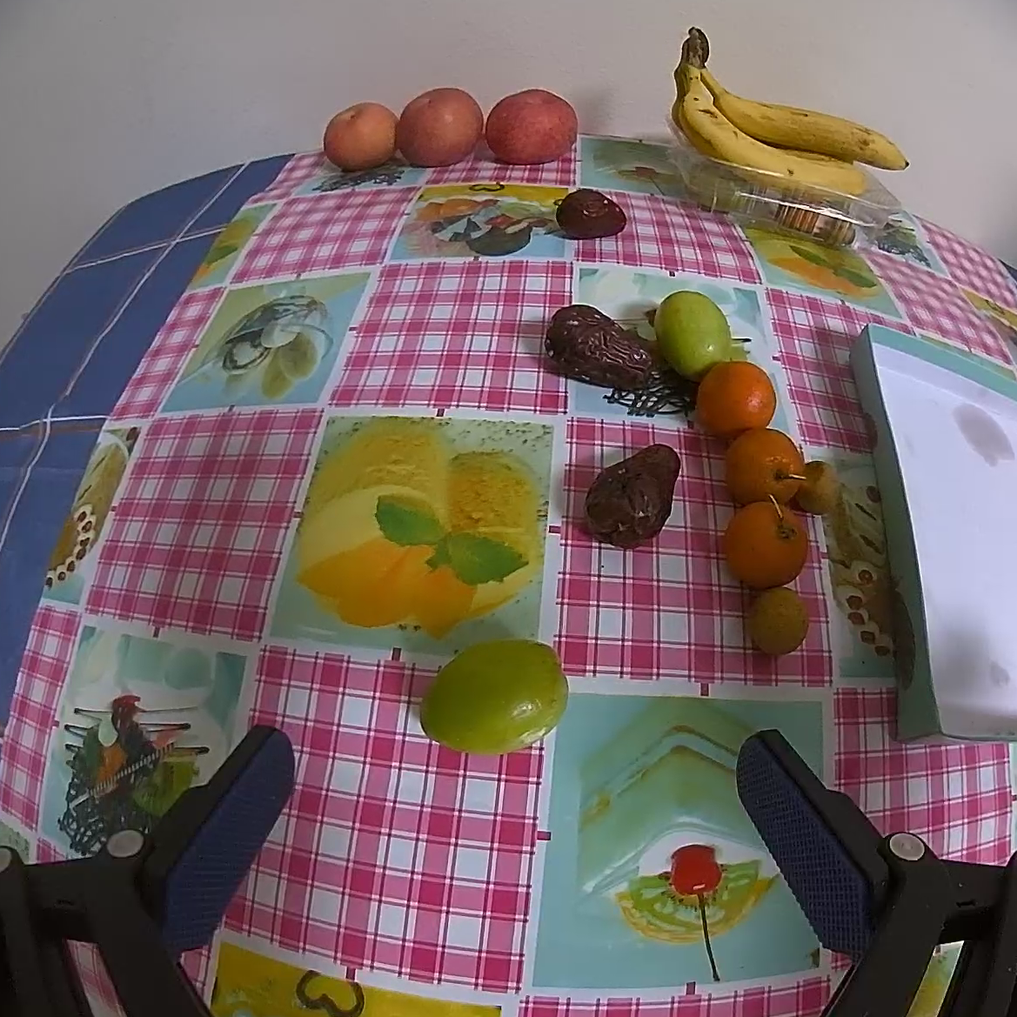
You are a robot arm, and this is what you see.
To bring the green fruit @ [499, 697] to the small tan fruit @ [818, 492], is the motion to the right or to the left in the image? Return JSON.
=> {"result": "right"}
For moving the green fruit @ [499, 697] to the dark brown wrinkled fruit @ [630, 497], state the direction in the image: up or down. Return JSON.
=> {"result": "up"}
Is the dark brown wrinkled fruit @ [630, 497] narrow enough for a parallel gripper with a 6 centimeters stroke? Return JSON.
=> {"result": true}
